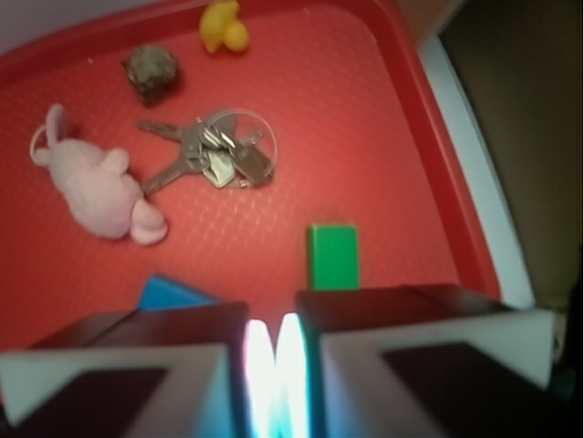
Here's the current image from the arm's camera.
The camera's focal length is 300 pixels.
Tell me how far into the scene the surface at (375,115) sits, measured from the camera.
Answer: Roughly 21.0 cm.
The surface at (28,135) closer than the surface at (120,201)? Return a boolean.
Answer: False
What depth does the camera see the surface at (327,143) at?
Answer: Roughly 20.4 cm.
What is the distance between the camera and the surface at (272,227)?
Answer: Roughly 19.5 cm.
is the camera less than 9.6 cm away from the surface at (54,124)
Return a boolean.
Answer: False
